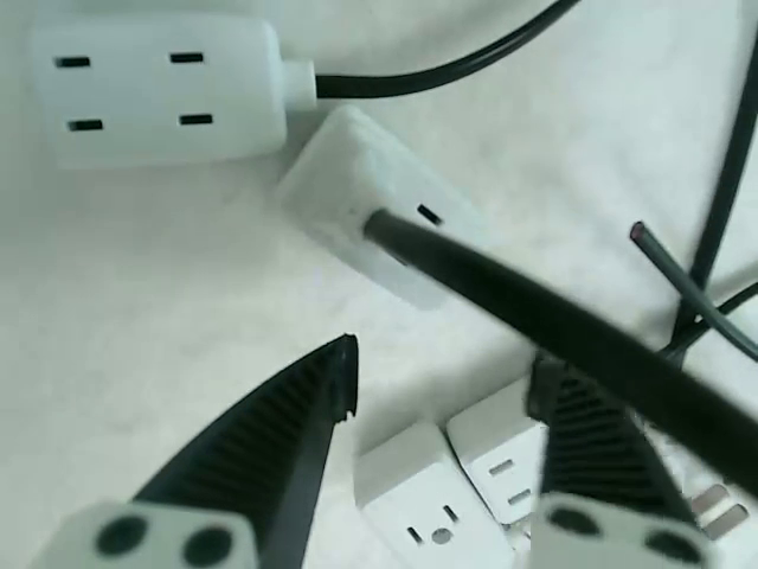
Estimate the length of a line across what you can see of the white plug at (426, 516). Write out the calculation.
True span ~ 2.8 cm
Edge pixels: (386, 542), (471, 489)
Span in the image = sqrt((471 - 386)**2 + (542 - 489)**2) = 100 px
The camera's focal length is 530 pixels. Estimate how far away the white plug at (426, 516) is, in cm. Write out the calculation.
Distance = focal length * true span / span in the image = 530 * 2.8 / 100 = 14.8 cm
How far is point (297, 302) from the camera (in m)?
0.145
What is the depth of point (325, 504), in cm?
16.8
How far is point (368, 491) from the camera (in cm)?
14.6
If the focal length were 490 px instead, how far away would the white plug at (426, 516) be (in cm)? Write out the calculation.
Distance = focal length * true span / span in the image = 490 * 2.8 / 100 = 13.7 cm
